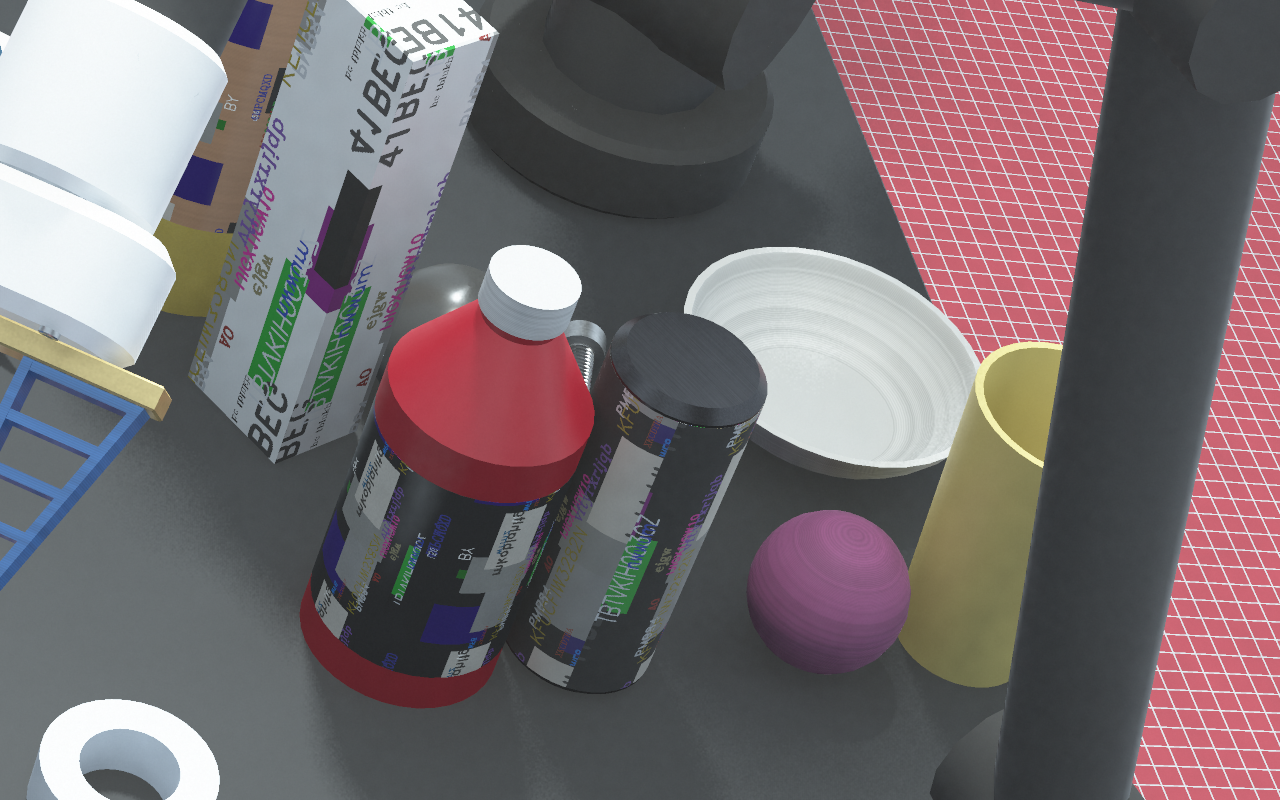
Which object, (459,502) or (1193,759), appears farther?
(1193,759)

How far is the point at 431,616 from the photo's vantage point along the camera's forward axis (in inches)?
52.12

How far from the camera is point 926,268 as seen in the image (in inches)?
118.28

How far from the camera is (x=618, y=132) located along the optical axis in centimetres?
156.4

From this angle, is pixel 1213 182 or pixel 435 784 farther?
pixel 435 784

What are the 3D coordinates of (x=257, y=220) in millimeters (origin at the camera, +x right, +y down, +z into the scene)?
(-129, -61, 1384)

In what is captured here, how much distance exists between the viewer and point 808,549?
1.393 metres

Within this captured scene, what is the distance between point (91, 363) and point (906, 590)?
0.556m

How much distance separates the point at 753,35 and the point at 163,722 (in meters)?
0.400

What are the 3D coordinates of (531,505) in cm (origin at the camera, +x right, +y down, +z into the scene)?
(-3.4, 3.4, 130.0)

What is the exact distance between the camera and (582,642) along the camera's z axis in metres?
1.361

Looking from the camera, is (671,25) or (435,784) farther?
(671,25)

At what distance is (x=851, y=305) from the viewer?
5.109 feet

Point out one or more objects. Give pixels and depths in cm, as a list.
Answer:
- bottle [453, 490]: 128.9 cm
- box [338, 214]: 135.4 cm

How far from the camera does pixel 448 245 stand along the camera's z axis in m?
1.538

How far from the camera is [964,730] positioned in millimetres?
1427

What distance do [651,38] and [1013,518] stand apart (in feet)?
0.893

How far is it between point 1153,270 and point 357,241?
42.0cm
